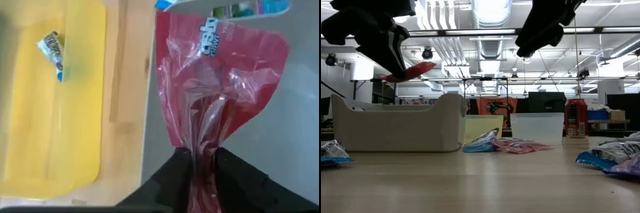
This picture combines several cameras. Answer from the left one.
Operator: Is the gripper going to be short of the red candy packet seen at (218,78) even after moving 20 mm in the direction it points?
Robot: no
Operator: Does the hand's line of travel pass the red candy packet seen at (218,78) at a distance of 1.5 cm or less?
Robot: no
